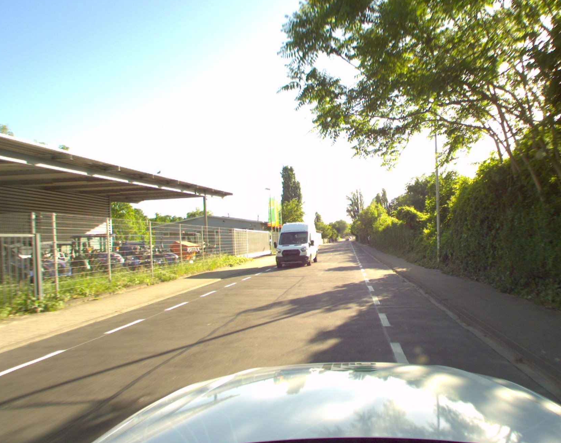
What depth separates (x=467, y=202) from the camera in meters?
9.96

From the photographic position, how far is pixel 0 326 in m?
8.75

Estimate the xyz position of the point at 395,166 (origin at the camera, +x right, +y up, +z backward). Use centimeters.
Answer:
(355, 168, -964)

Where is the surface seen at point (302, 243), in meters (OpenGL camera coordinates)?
(1.50, -1.36, -20.39)

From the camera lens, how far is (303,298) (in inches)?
346

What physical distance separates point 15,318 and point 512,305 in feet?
38.5

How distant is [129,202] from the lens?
98.2 ft

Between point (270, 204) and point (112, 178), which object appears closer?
point (112, 178)

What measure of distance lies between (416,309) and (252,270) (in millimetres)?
15443

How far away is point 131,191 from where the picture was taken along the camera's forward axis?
2427cm

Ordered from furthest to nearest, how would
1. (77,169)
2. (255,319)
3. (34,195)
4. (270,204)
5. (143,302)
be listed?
(270,204) → (34,195) → (77,169) → (143,302) → (255,319)

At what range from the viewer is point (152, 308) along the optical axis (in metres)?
9.58

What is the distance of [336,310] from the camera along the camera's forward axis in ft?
22.8

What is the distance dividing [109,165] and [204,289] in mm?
6799

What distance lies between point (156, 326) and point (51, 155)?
31.1ft

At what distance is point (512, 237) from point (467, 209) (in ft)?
10.0

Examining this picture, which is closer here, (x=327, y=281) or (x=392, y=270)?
(x=327, y=281)

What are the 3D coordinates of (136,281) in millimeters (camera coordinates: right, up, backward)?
(-5251, -2290, -13697)

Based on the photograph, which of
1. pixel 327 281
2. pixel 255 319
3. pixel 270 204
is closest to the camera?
pixel 255 319

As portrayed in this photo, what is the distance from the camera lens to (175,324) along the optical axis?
684cm

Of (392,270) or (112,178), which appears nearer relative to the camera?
(392,270)

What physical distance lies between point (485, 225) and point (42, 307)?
12.2 m

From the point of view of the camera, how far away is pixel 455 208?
1187 centimetres
